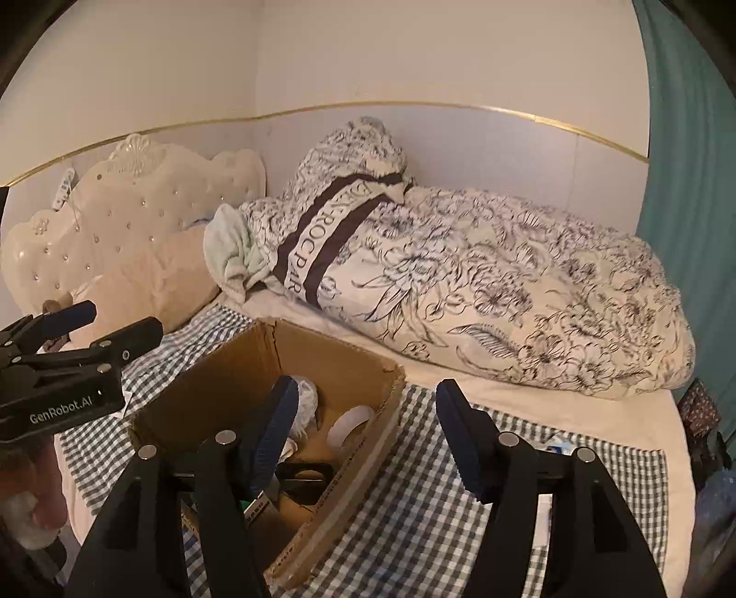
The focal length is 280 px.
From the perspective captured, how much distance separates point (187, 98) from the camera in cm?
96.8

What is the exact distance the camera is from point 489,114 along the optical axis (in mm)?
844

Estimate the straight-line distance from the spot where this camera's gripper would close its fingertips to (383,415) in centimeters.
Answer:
15.9

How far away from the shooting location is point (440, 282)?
19.78 inches

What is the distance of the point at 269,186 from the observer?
159.6 centimetres

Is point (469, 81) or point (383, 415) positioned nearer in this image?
point (383, 415)

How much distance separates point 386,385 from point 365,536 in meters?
0.198

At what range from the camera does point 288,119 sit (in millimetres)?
1297

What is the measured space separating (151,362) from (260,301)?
33.3 cm

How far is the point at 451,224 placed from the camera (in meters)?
0.574

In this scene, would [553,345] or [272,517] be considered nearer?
[272,517]

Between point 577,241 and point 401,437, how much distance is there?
623 millimetres

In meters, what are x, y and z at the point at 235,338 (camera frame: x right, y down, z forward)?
(-0.179, 0.040, 0.356)

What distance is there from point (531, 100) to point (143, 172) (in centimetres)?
168.8

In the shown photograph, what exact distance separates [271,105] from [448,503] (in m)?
1.906

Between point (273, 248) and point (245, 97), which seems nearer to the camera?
point (273, 248)

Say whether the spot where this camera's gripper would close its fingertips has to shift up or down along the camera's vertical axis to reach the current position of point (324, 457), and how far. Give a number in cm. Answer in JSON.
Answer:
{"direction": "down", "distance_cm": 17.1}

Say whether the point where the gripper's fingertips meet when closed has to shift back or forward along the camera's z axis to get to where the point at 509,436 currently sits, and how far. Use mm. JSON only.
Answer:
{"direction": "back", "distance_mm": 58}

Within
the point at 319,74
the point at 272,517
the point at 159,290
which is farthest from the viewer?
the point at 319,74

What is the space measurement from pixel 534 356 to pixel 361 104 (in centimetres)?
126.0

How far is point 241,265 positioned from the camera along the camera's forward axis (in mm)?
690

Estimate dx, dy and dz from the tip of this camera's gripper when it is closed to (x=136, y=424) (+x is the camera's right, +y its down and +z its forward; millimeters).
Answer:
(-256, 91, 86)

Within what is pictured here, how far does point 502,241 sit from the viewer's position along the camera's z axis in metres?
0.570

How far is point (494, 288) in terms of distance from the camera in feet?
1.570

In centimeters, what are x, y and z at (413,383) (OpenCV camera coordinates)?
(8.2, 13.2, 48.9)

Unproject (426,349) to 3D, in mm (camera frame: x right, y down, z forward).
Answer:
(105, 72, 501)

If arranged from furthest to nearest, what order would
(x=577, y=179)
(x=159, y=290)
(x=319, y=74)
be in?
(x=319, y=74) → (x=577, y=179) → (x=159, y=290)
